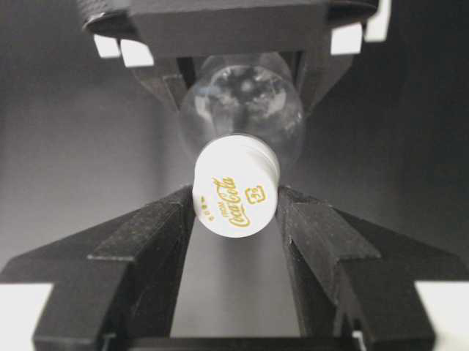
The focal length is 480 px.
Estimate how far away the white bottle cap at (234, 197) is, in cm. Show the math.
Actual size ≈ 3.9 cm
Endpoints: (232, 237), (239, 134)
Apparent size = √((239 - 232)² + (237 - 134)²) = 103 px
Distance from the camera = focal length × actual size / apparent size = 480 × 3.9 / 103 = 18.2 cm
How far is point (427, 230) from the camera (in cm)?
38.6
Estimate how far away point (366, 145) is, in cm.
36.2
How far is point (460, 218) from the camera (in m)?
0.381
